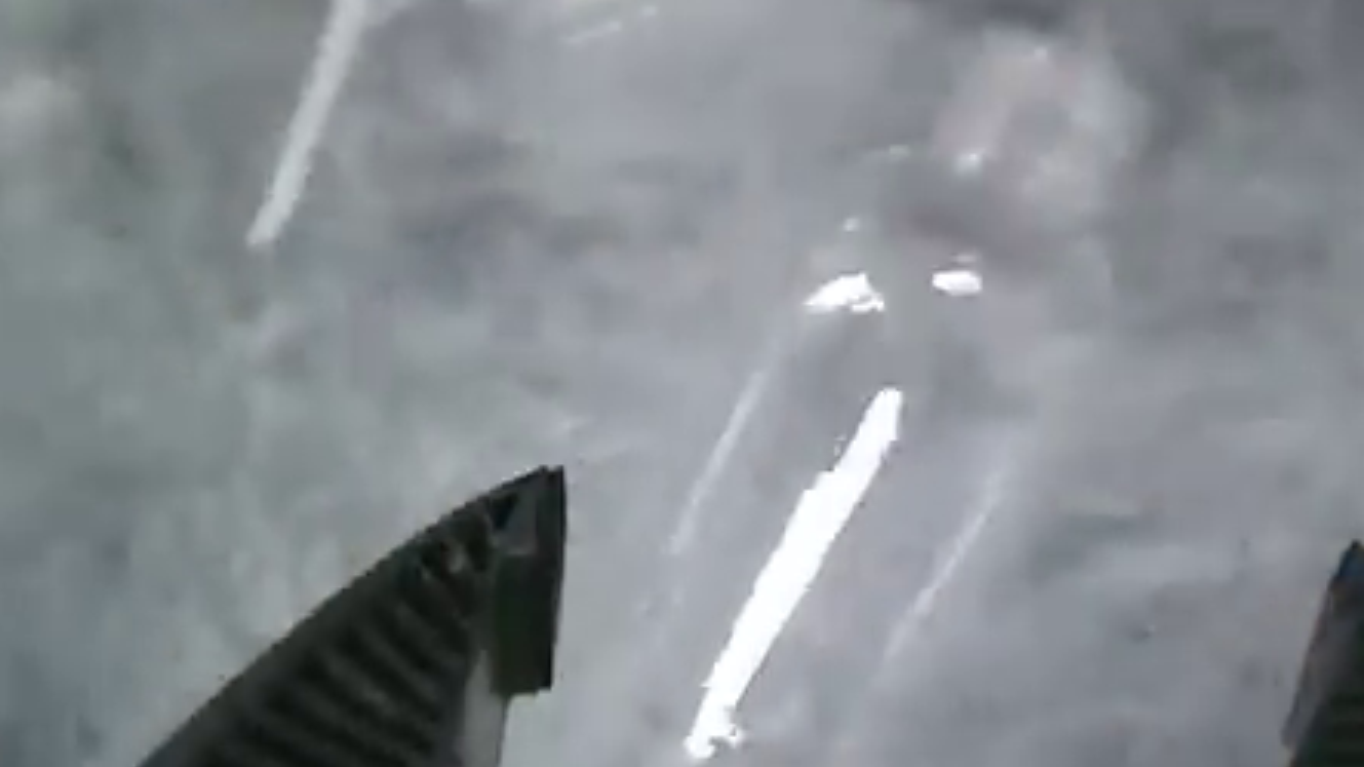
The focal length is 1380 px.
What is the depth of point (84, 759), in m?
0.20
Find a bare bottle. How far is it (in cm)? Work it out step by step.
Location: (842, 448)
Endpoints: (725, 430), (967, 551)
Span in pixels = √((967 - 725)² + (551 - 430)²) = 271 px
Real span ≈ 3.5 cm
Distance from the camera = focal length × real span / span in pixels = 1380 × 3.5 / 271 = 17.8 cm
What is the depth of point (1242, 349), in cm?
17.0
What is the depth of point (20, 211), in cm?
18.4
